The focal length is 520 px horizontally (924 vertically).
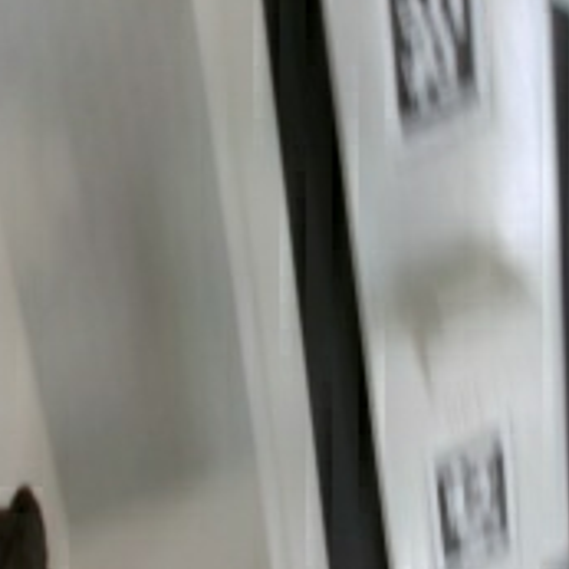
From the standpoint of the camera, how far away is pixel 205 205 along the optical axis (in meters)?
0.14

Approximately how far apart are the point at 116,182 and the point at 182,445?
48mm

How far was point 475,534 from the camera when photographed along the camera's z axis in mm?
157

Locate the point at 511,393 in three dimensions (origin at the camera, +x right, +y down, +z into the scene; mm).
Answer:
(65, 17, 149)

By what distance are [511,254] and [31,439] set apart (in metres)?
0.14

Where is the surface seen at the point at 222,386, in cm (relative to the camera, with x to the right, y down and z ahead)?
(-1.8, 1.7, 15.3)

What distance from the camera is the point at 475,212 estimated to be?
137 mm

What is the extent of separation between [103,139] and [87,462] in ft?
0.18

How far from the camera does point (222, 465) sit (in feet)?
0.52

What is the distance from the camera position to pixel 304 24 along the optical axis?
0.444ft

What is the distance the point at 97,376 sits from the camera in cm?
14.9

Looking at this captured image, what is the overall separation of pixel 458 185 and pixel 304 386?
0.179 ft

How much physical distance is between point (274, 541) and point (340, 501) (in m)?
0.02

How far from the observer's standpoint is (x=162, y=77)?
0.445 feet

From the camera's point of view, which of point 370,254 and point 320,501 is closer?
point 370,254

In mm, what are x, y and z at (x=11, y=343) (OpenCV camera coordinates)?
(-76, 9, 145)

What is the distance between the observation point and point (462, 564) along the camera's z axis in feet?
0.52

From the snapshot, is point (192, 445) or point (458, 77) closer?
point (458, 77)

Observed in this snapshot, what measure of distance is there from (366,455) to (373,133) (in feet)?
0.20

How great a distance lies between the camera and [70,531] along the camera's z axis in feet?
0.52
